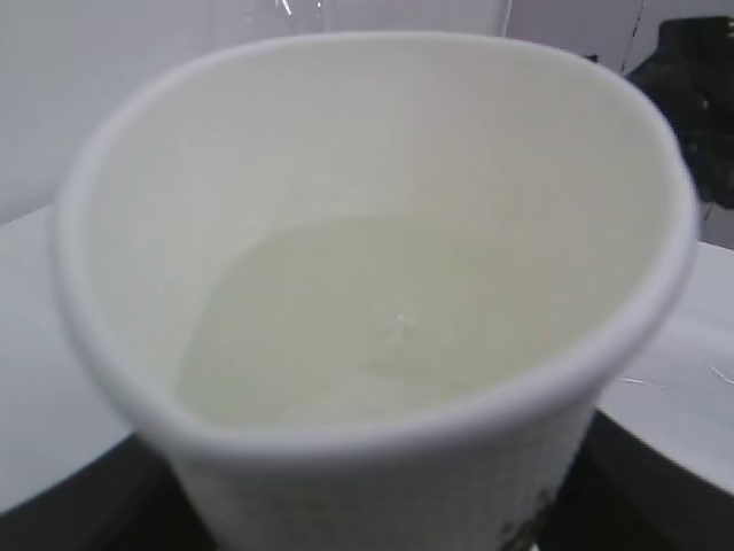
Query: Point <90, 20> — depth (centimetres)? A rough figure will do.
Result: About 45 centimetres
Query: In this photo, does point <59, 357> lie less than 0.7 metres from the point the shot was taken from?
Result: Yes
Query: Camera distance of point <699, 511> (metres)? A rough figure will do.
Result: About 0.06 metres
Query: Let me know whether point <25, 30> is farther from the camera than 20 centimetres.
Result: Yes
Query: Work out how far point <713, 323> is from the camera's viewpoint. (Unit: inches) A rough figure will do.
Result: About 15 inches
